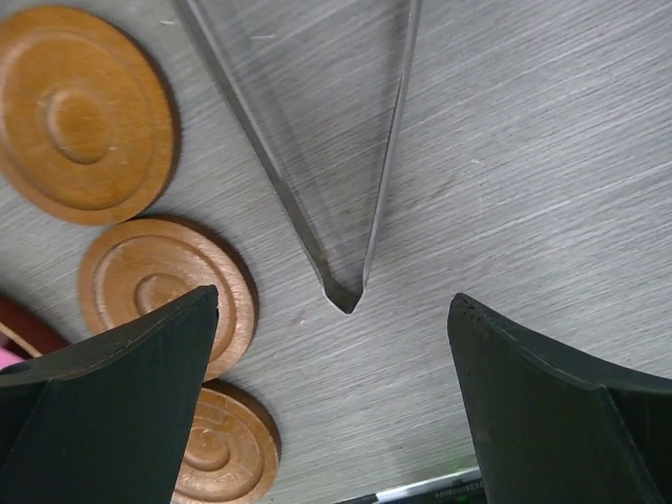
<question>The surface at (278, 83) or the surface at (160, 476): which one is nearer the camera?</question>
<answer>the surface at (160, 476)</answer>
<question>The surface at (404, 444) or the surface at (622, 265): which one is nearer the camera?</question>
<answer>the surface at (622, 265)</answer>
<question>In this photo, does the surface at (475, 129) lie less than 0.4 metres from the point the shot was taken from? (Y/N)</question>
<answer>Y</answer>
